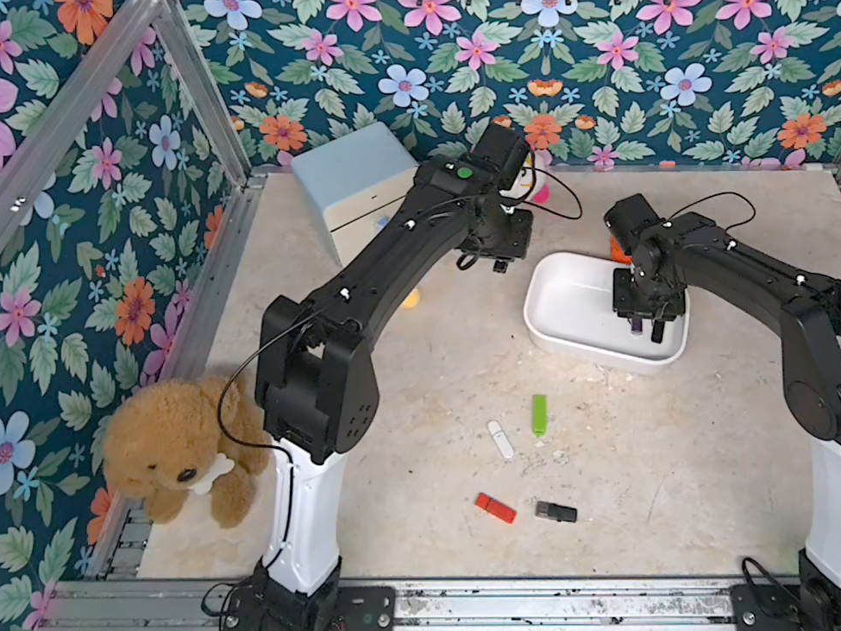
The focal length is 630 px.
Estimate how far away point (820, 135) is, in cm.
121.7
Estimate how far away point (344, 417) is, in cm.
52.8
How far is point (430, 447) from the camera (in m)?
0.892
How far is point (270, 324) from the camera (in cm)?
52.6
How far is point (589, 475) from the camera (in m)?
0.870
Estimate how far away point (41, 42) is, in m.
0.764
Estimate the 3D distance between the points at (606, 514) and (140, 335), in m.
0.736
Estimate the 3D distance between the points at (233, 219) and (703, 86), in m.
0.912
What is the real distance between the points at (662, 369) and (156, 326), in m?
0.794
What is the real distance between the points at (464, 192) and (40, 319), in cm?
56.3
